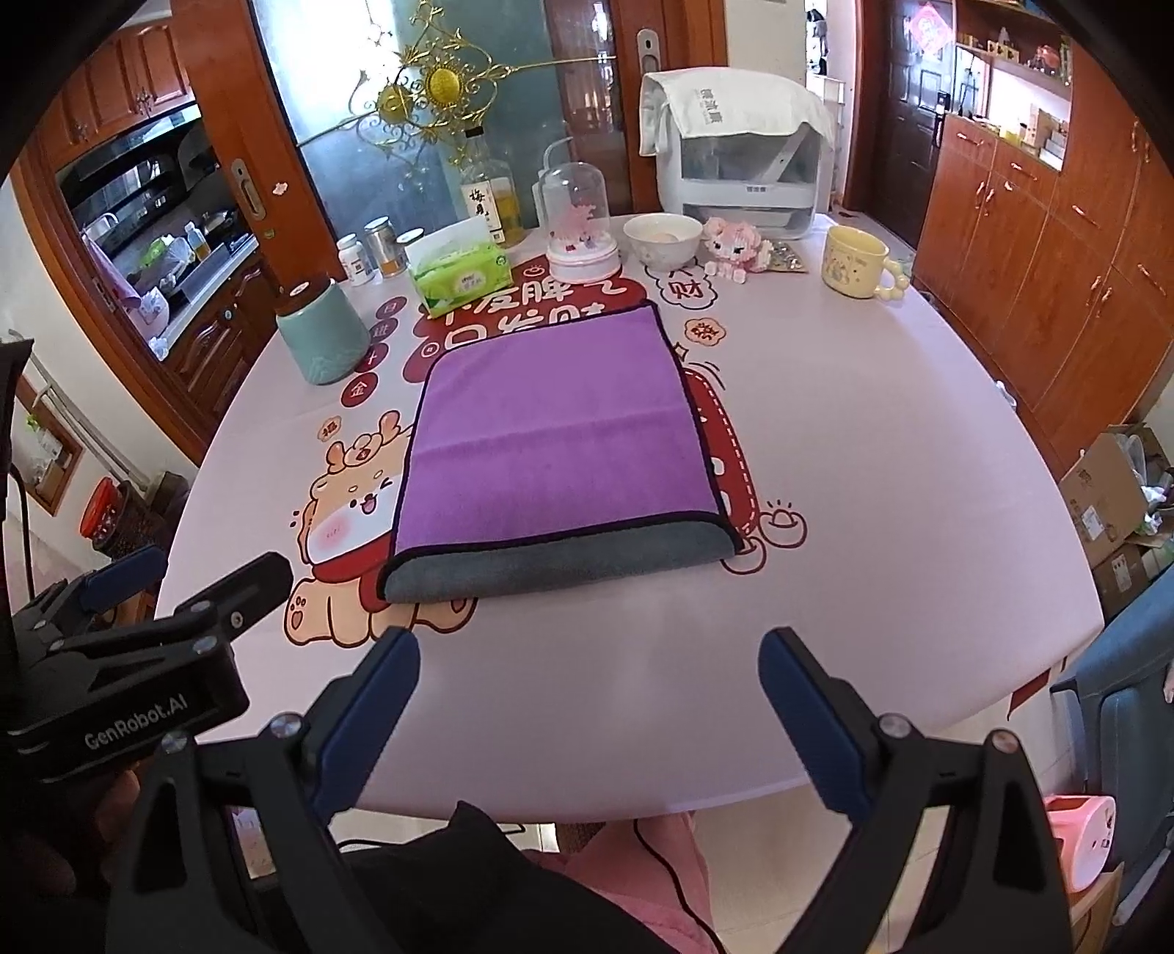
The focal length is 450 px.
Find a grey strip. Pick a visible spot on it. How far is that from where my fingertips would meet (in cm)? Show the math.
Where the fingertips would meet: at (592, 627), depth ~ 12.9 cm
Grey strip: at (558, 569), depth ~ 34.0 cm
Forward = object depth - fingertip depth = 34.0 - 12.9 = 21.1 cm
Right of the fingertips ~ -2.4 cm
Down from the fingertips ~ 1.4 cm
Total distance = sqrt(forward**2 + right**2 + down**2) = sqrt(21.1**2 + (-2.4)**2 + 1.4**2) = 21.3 cm
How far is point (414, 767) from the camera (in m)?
0.278
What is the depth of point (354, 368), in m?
0.550
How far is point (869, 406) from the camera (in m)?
0.408
